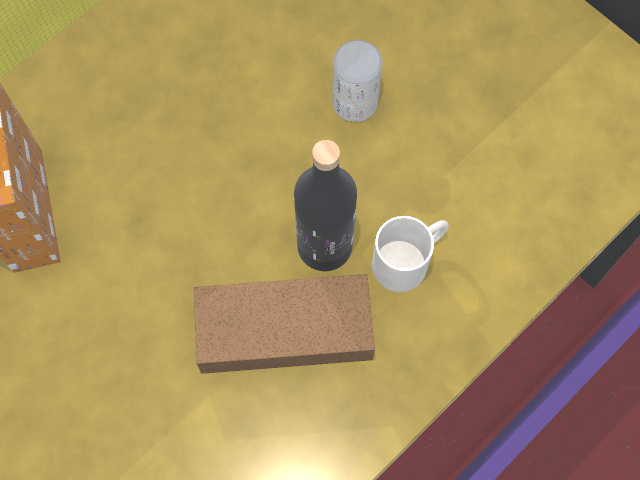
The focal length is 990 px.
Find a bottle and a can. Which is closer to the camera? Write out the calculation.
Bottle: at (325, 210), depth ≈ 116.1 cm
Can: at (356, 80), depth ≈ 131.5 cm
Comparison: 116.1 < 131.5
Answer: bottle
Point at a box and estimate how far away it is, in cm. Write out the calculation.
Location: (283, 323)
Edge pixels: (195, 330), (371, 317)
Apparent size = sqrt((371 - 195)^2 + (330 - 317)^2) = 176 px
Actual size ≈ 22.6 cm
Distance = focal length * actual size / apparent size = 990 * 22.6 / 176 = 127.1 cm
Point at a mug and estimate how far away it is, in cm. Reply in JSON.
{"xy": [404, 252], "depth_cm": 135.5}
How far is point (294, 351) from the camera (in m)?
1.252
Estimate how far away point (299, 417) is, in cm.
128.2
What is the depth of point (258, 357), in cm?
124.9
